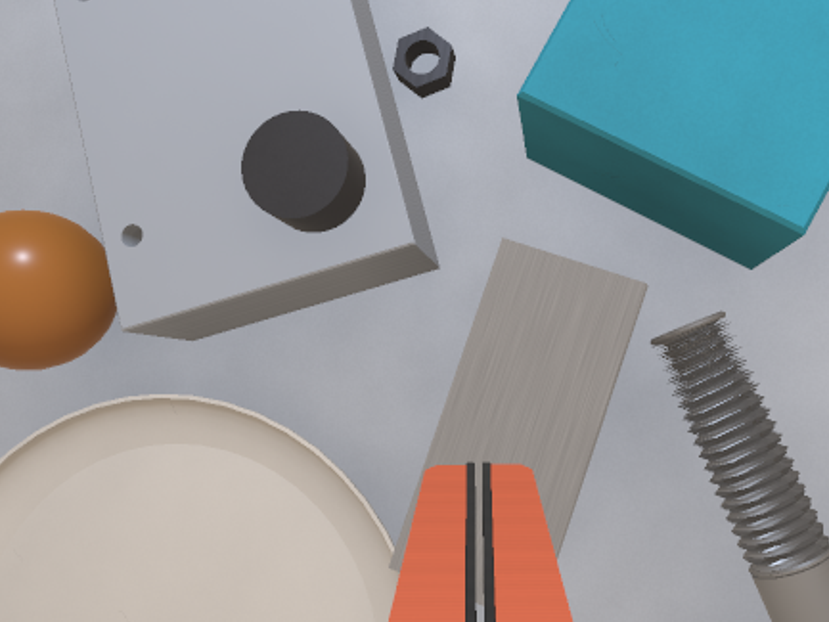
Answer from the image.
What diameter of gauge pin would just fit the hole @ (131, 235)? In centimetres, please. 0.6
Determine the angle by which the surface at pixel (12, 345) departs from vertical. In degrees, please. 37
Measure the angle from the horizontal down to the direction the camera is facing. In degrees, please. 77
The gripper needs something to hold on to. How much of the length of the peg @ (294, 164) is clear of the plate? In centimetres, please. 1.5
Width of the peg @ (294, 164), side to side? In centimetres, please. 2.6
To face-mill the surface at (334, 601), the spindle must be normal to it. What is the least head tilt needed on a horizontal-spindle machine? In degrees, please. 90
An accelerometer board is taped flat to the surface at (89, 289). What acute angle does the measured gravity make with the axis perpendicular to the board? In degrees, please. 76
